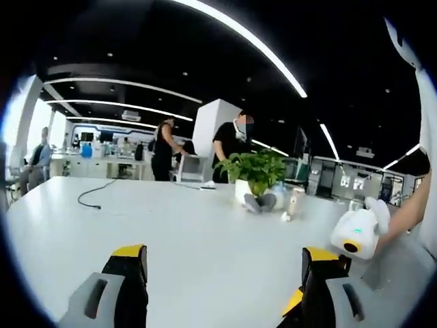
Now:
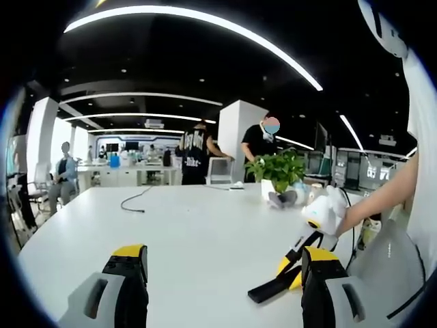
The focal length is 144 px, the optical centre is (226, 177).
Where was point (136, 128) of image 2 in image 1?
[113, 119]
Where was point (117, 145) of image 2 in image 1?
[92, 134]
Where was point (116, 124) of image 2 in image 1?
[94, 112]
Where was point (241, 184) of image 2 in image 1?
[213, 183]
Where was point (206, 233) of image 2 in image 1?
[169, 240]
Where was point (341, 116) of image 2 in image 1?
[321, 125]
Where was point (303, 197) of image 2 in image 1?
[283, 201]
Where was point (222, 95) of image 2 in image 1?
[203, 92]
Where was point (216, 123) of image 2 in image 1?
[192, 121]
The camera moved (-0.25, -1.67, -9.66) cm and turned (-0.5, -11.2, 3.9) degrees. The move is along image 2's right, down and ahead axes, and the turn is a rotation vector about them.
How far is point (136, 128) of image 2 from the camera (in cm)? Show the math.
Same point in image 1: (113, 119)
Lens distortion: too large to triangulate
Estimated depth ~ 442.7 cm
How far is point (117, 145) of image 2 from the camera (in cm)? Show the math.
Same point in image 1: (92, 134)
Lens distortion: too large to triangulate
Estimated depth ~ 372.6 cm
